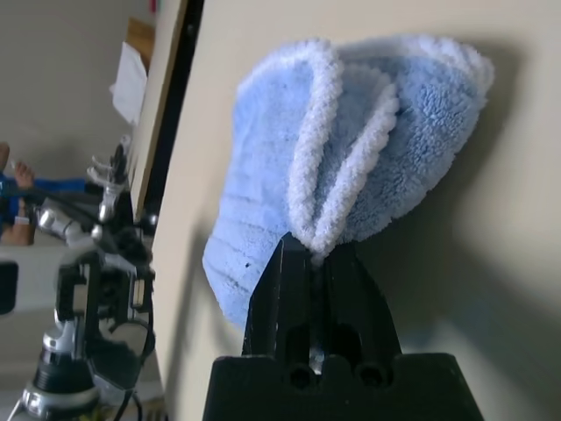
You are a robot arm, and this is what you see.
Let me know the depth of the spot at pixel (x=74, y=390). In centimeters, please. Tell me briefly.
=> Close to 36.5 cm.
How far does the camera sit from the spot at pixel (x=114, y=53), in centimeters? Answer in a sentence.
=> I'd estimate 221.1 cm.
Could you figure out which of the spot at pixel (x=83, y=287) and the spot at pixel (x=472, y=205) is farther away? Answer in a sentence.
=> The spot at pixel (x=83, y=287) lies farther out.
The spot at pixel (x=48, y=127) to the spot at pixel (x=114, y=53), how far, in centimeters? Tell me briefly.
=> Looks like 63.9 cm.
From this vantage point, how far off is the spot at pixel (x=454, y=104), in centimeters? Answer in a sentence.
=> The camera is 10.0 cm from the spot at pixel (x=454, y=104).
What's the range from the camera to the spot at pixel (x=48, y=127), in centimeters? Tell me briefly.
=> Maybe 220.3 cm.
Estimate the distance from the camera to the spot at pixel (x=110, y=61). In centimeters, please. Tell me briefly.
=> Close to 221.8 cm.
